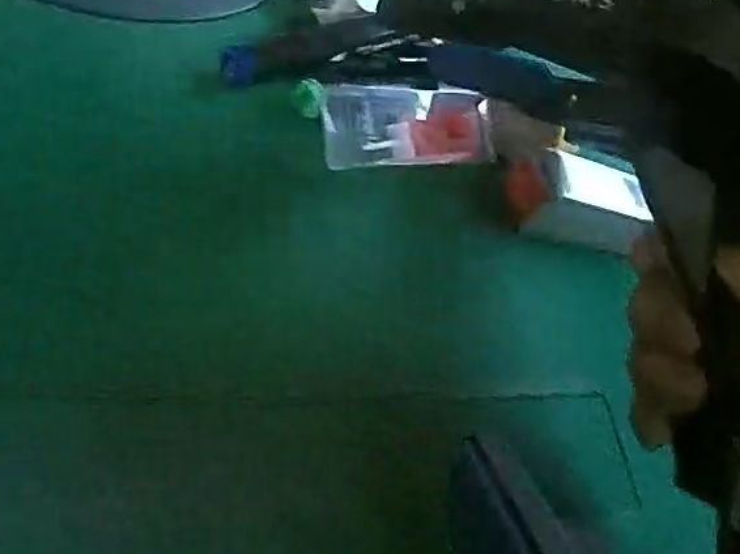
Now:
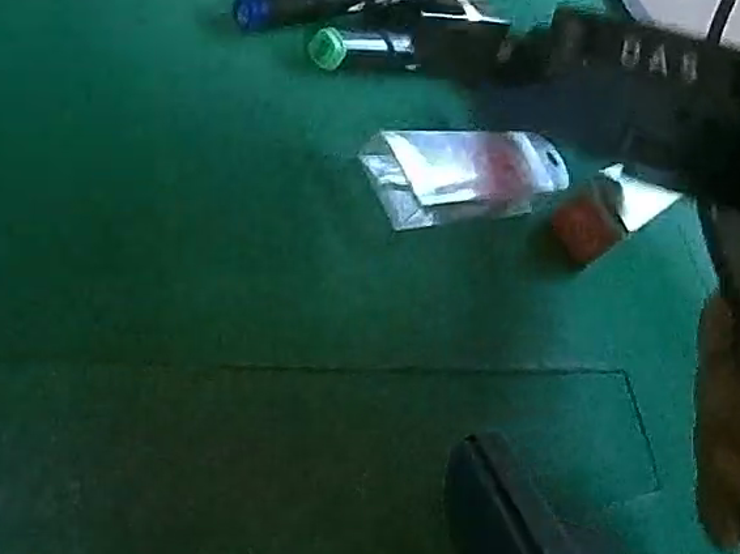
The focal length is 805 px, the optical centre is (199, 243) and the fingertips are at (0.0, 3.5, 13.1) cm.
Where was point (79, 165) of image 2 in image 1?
[78, 220]
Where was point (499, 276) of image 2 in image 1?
[483, 311]
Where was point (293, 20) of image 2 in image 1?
[277, 72]
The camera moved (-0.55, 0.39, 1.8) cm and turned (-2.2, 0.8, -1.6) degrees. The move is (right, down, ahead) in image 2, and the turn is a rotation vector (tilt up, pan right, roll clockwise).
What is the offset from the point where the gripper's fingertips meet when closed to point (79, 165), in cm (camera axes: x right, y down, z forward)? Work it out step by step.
Match in image 1: (78, 220)
Lens distortion: too large to triangulate
Depth by eye ≈ 20.1 cm
Right of the camera = (x - centre x) × depth / focal length = (79 - 199) × 20.1 / 805 = -3.0 cm
Down from the camera = (y - centre y) × depth / focal length = (165 - 243) × 20.1 / 805 = -1.9 cm
Offset = (right, down, depth) - fingertips = (-3.0, -1.9, 20.1) - (0.0, 3.5, 13.1) = (-3.0, -5.4, 7.0) cm
If I closed now, would that point be between the fingertips? no
